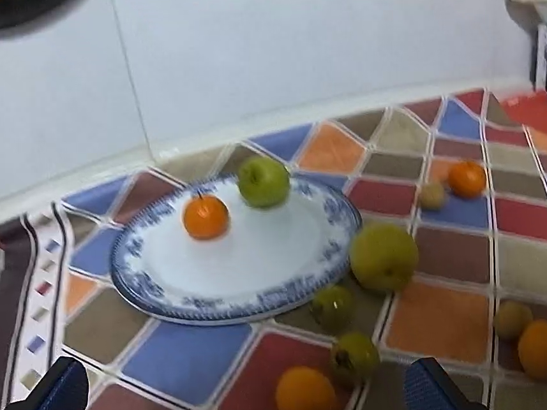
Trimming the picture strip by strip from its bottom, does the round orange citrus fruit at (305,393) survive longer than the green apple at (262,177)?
no
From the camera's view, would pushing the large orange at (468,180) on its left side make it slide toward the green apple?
no
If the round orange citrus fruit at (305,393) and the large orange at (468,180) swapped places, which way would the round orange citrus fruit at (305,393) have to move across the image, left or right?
right
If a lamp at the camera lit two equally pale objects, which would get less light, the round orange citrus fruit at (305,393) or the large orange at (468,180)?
the large orange
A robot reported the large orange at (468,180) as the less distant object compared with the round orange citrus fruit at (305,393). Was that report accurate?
no
